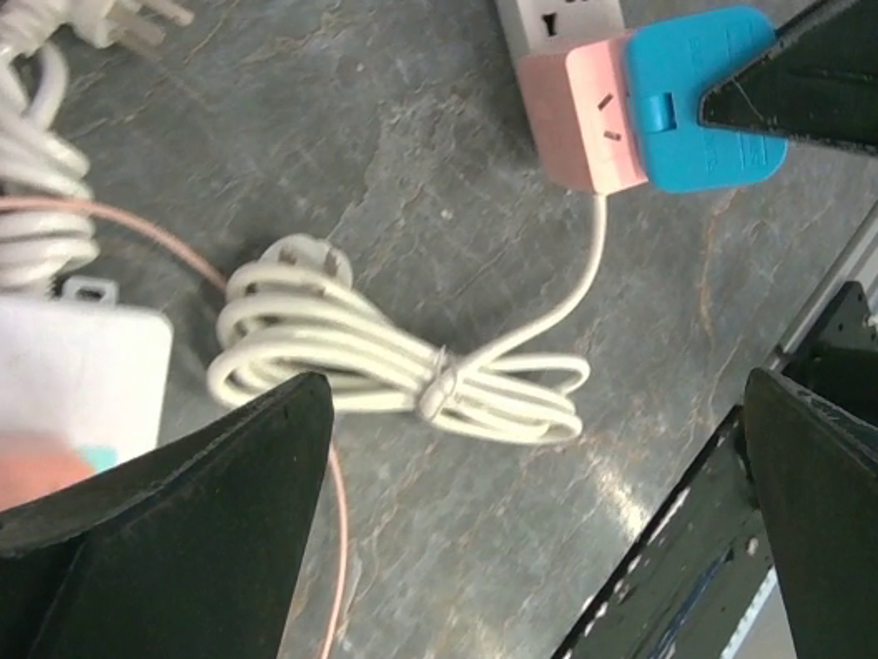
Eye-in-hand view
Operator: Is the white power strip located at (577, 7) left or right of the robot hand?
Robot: Right
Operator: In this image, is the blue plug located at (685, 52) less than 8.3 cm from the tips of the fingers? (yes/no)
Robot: No
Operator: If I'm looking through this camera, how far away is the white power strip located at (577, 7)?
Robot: Around 33.4 cm
